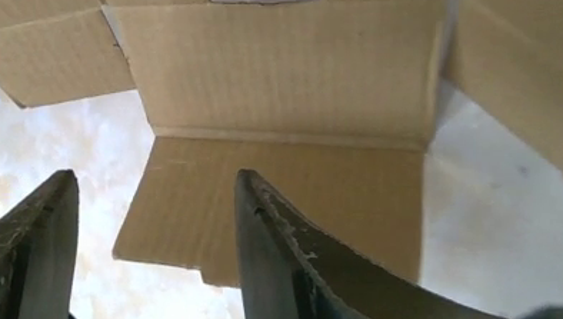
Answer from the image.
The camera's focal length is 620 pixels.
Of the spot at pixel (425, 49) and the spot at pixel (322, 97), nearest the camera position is the spot at pixel (425, 49).
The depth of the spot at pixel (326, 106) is 18.5 cm.
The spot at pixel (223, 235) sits 18.2 cm from the camera.
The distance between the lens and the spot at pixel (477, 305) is 19.4 cm.
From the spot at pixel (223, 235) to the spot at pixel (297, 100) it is 4.5 cm.
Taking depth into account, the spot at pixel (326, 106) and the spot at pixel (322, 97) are 0.4 cm apart.
